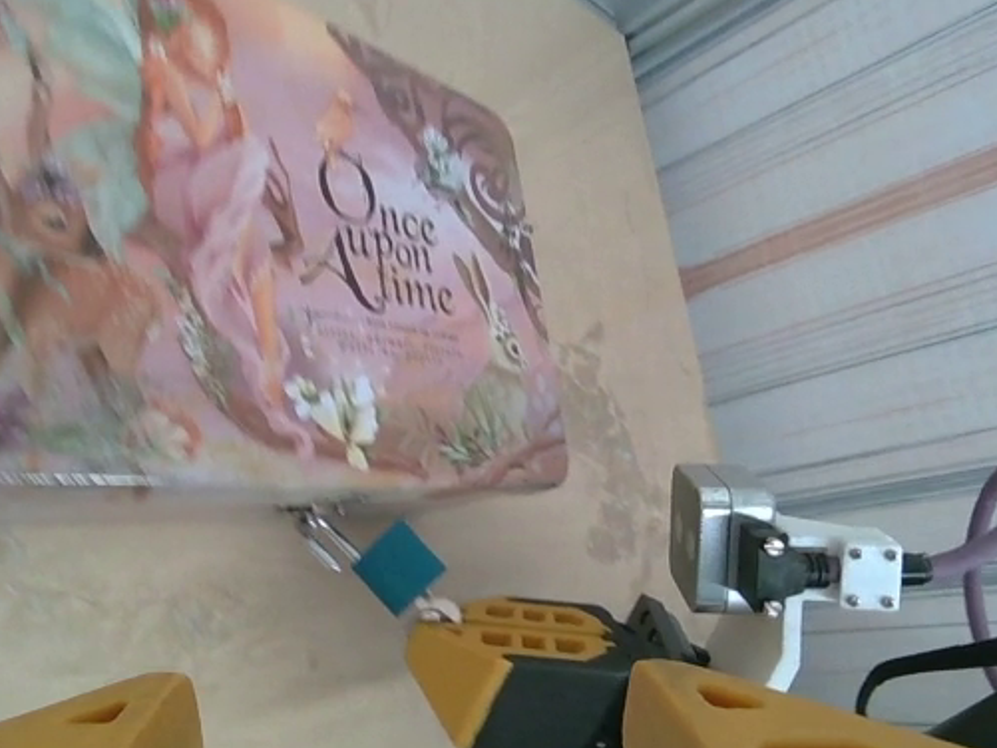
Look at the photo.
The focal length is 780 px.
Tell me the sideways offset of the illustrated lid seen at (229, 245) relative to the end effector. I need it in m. From here, 0.054 m left.
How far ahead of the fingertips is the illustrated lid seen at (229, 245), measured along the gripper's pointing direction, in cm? 16.6 cm in the pointing direction.
